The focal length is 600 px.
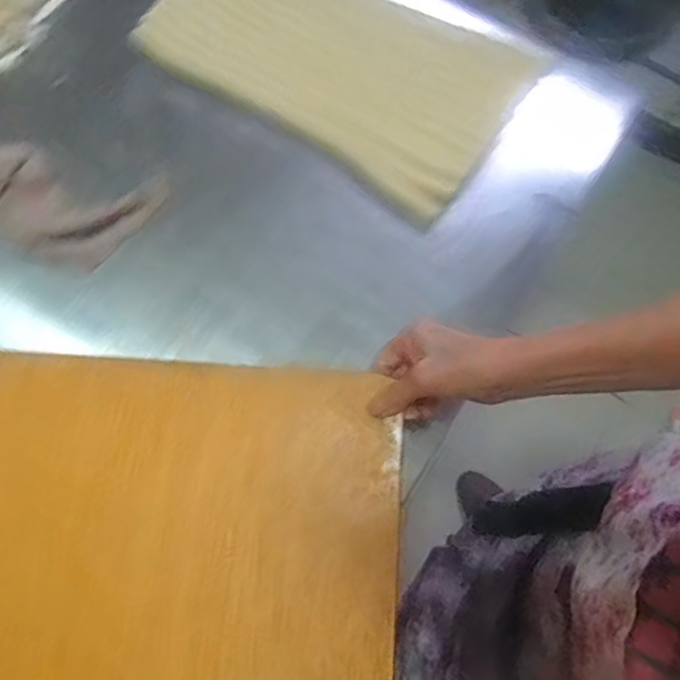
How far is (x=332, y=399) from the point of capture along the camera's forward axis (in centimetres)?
52.0

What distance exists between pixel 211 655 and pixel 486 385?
299 millimetres

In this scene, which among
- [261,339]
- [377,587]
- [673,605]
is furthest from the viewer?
[261,339]

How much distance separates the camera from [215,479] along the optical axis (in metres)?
0.519

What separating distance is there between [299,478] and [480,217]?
0.336m

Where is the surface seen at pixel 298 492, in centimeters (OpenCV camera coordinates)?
(-3.6, 12.6, 50.8)

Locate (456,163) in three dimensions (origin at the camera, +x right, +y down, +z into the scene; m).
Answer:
(0.121, -0.186, 0.636)

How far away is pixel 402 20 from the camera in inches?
27.73

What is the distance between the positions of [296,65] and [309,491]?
0.483 meters

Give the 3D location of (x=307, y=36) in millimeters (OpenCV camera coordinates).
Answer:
(-39, -364, 696)

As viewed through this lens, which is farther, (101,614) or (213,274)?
(213,274)

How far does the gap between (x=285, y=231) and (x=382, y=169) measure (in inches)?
4.94

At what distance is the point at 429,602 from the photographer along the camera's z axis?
0.754 metres

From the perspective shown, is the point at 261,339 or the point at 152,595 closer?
the point at 152,595

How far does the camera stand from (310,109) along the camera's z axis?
0.666 m

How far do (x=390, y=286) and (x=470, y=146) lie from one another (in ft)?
0.569

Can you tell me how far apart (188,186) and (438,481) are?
3.364ft

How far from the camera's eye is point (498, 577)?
0.555 meters

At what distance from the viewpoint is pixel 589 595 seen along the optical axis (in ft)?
0.965

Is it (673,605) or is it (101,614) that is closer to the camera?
(673,605)

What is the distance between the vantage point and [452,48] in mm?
681

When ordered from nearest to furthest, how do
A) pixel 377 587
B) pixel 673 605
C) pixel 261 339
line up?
pixel 673 605 < pixel 377 587 < pixel 261 339

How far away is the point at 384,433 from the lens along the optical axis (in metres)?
0.509
